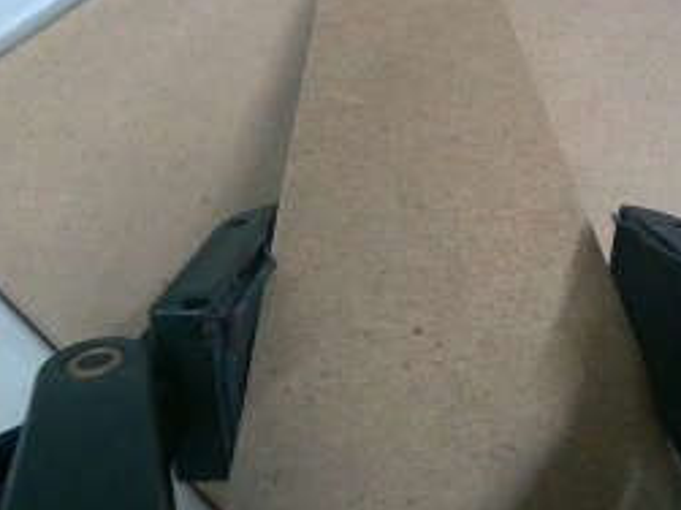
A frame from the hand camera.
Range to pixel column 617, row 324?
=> 0.079 metres
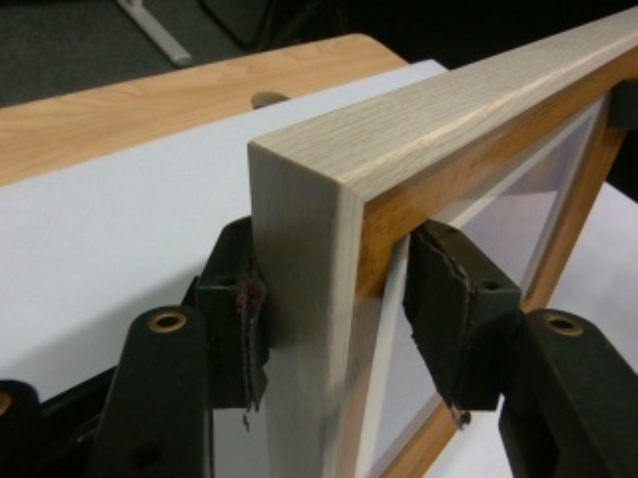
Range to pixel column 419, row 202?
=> 0.092 metres
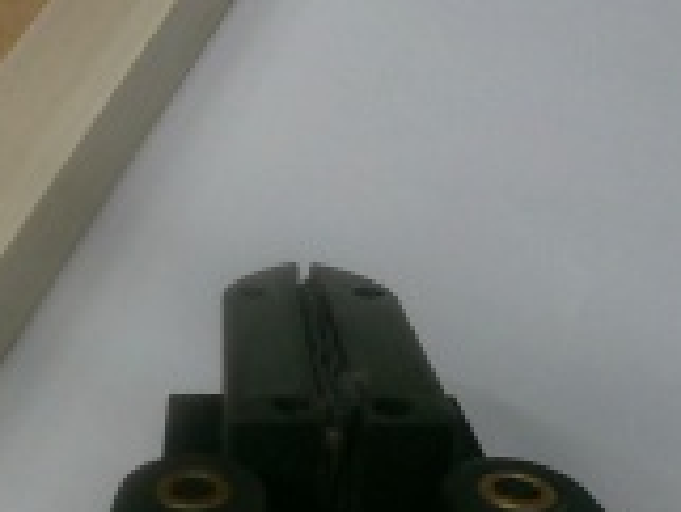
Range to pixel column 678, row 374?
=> 0.153 metres
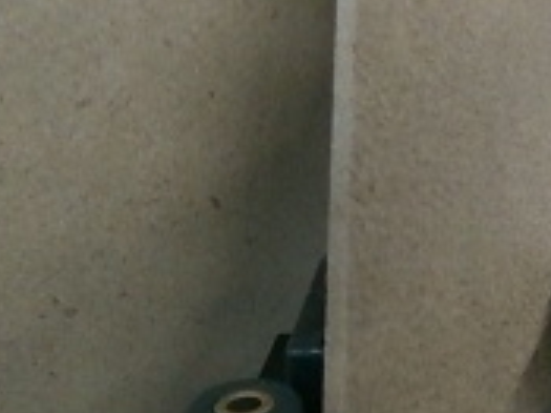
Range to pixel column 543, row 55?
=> 0.099 metres
